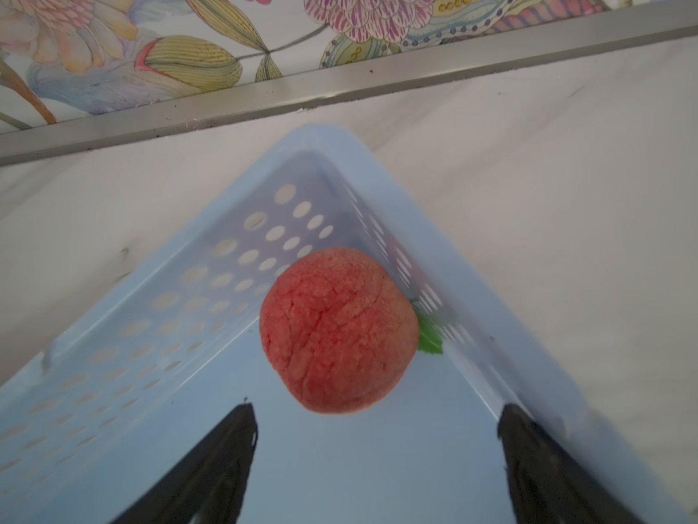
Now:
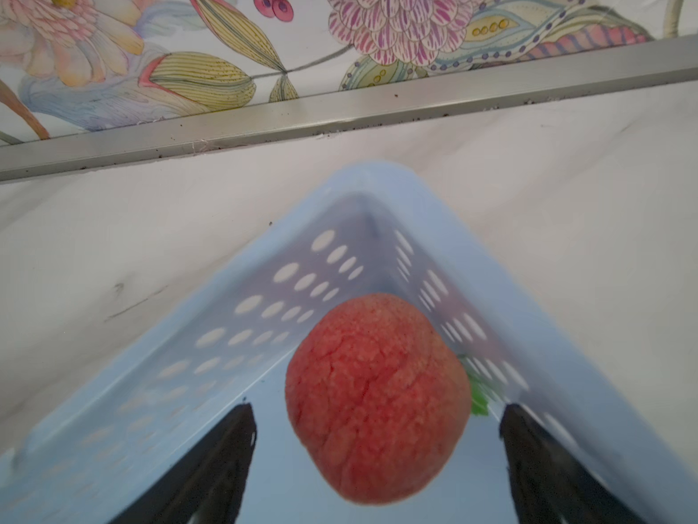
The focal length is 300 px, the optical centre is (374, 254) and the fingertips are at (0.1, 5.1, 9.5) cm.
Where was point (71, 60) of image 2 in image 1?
[72, 47]
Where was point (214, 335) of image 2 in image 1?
[197, 274]
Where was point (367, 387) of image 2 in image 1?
[321, 317]
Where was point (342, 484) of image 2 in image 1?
[303, 395]
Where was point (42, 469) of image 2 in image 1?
[63, 377]
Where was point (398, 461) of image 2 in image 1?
[345, 374]
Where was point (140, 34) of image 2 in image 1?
[133, 20]
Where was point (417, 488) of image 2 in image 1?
[367, 399]
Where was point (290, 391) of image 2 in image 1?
[262, 325]
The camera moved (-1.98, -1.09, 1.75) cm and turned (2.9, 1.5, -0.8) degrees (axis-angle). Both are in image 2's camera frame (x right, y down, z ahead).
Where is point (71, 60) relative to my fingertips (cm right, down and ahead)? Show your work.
Same point in image 1: (72, 47)
Lens distortion: small
Without the rotation = (72, 47) rotated by (-2.9, -1.5, 0.8) degrees = (69, 59)
Shift in x = 69 − 71 = -2 px, too small to triangulate
Estimated depth ≈ 17.7 cm
Right of the camera ≈ -18.0 cm
Down from the camera ≈ -10.7 cm
Offset = (right, down, depth) − fingertips = (-18.0, -10.7, 17.7) − (0.1, 5.1, 9.5) = (-18.1, -15.8, 8.2) cm
Between the fingers? no
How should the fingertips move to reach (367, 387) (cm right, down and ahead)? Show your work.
Same point in image 1: (321, 317)
Lens distortion: small
Without the rotation = (321, 317) rotated by (-2.9, -1.5, 0.8) degrees = (311, 333)
Shift in x = 311 − 367 = -56 px
Pixels from centre = 311 − 374 = -63 px
Depth = (focal length × move right − pixels from centre × move ahead) ÷ shift = (300 × (-1.98) − (-63) × 1.75) ÷ (-56) = (-594 − (-110.25)) ÷ (-56) = -483.75 ÷ (-56) = 8.6 cm
Right of the camera ≈ -0.2 cm
Down from the camera ≈ 3.6 cm
Offset = (right, down, depth) − fingertips = (-0.2, 3.6, 8.6) − (0.1, 5.1, 9.5) = (-0.3, -1.5, -0.9) cm
Between the fingers? maybe
